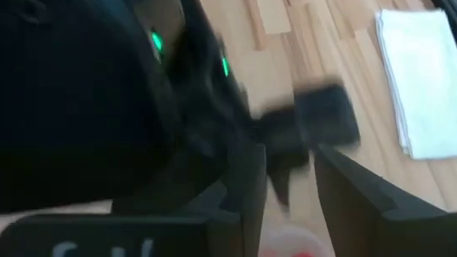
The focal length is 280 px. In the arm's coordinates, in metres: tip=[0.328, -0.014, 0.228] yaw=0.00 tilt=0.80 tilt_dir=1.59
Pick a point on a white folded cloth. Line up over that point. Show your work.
White folded cloth: at (431, 78)
Where the gripper would land: (284, 190)
Error right in the image ~ 0.221 m
Error up in the image ~ 0.173 m
Image right, in the arm's axes = (cos(yaw), sin(yaw)) = (cos(0.00), sin(0.00)) = (1.000, 0.000)
Image up, in the arm's axes = (-sin(yaw), cos(yaw)) = (0.000, 1.000)
Move = error right * image right + error up * image up = 0.221 * (1.000, 0.000) + 0.173 * (0.000, 1.000) = (0.221, 0.173) m
Goal = tip + move = (0.328, -0.014) + (0.221, 0.173) = (0.549, 0.159) m
Distance to move = sqrt(0.221**2 + 0.173**2) = 0.281 m
Lined up to begin with (within 0.02 m)? 0.281 >= 0.02, so no
